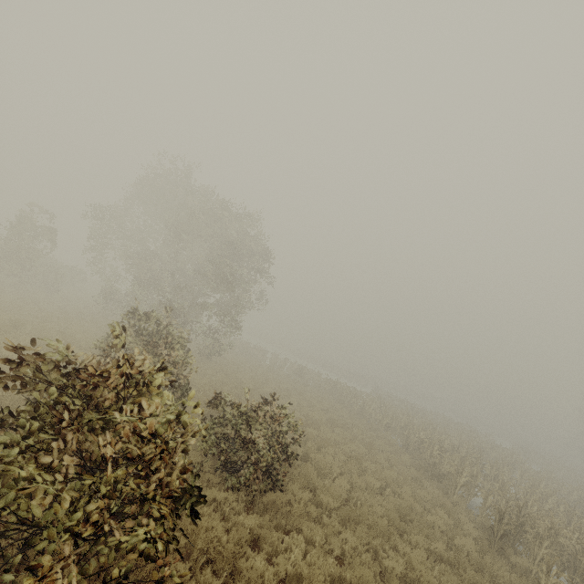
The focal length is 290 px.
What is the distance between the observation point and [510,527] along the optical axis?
977 centimetres

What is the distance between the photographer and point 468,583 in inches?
287

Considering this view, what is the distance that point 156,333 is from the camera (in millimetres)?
10797

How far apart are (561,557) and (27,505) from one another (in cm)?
1574

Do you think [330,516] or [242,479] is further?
[330,516]

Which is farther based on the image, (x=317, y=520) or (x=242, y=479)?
(x=317, y=520)

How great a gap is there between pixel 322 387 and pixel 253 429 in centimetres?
2225

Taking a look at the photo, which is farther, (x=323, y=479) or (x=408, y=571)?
(x=323, y=479)

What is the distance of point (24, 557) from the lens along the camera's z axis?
4398mm

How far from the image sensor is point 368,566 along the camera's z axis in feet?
23.0

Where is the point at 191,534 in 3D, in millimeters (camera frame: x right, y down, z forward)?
(-1923, 4622, 5570)

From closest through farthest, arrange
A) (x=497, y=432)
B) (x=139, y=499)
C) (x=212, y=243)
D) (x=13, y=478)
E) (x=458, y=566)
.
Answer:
(x=13, y=478), (x=139, y=499), (x=458, y=566), (x=212, y=243), (x=497, y=432)

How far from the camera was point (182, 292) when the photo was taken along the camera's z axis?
20594 millimetres

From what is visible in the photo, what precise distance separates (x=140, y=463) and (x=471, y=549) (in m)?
10.7

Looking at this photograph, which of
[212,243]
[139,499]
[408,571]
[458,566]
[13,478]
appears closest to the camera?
[13,478]

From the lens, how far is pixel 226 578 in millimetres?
5457

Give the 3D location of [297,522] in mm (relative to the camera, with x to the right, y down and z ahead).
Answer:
(152, 5890, 7465)

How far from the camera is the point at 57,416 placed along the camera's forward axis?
3289 mm
